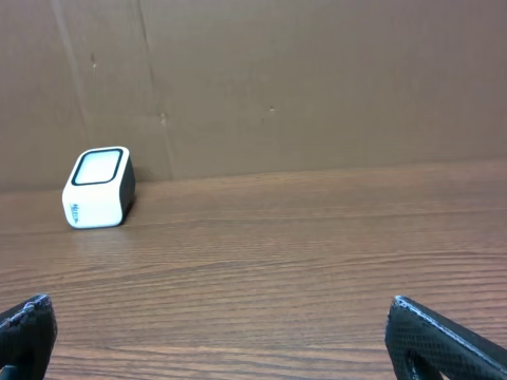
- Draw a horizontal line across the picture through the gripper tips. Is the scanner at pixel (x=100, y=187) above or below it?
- Above.
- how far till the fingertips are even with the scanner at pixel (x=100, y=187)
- Around 390 mm.
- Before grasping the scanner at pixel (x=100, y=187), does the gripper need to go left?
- Yes.
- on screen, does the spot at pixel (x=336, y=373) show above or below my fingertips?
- Below.
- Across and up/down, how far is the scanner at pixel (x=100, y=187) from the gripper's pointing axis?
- Left: 177 mm, down: 138 mm.
